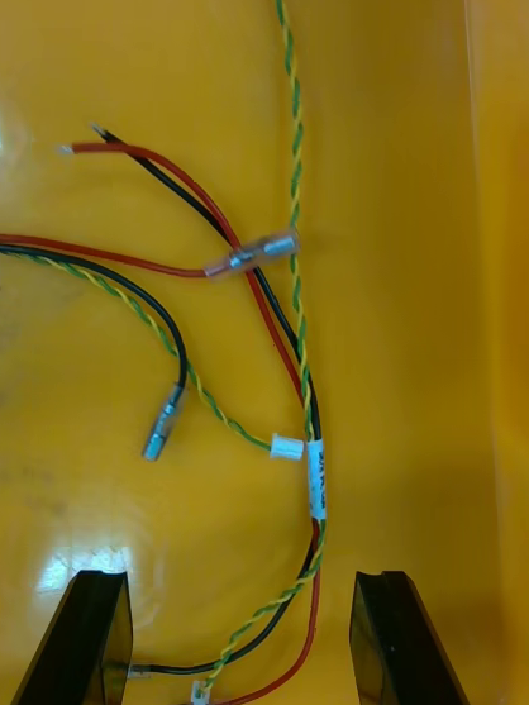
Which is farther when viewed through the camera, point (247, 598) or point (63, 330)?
point (247, 598)

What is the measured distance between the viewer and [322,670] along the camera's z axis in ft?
0.53

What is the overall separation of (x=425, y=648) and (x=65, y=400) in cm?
10.1

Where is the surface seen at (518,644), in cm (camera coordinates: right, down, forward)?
(7.7, 8.9, 15.5)

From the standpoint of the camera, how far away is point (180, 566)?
150 millimetres

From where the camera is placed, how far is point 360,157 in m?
0.12

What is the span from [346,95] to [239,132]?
2.6 cm

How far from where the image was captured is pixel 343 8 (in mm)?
108

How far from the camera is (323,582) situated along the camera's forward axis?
0.500 feet

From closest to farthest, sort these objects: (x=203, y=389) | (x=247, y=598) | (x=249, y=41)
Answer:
1. (x=249, y=41)
2. (x=203, y=389)
3. (x=247, y=598)

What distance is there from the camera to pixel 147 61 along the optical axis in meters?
0.11

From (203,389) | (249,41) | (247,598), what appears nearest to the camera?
(249,41)

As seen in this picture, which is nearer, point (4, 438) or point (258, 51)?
point (258, 51)

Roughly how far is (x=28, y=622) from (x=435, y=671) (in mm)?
131

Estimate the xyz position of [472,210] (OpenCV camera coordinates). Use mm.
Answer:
(50, -34, 122)

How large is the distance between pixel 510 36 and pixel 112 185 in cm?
9.1

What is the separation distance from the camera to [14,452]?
0.451ft

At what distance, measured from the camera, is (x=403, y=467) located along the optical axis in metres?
0.14

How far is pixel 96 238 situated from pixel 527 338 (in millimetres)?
105

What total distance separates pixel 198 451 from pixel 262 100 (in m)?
0.09

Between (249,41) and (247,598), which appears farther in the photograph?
(247,598)

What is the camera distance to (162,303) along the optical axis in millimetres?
126

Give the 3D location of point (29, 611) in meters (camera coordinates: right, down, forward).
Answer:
(-0.074, 0.081, 0.154)
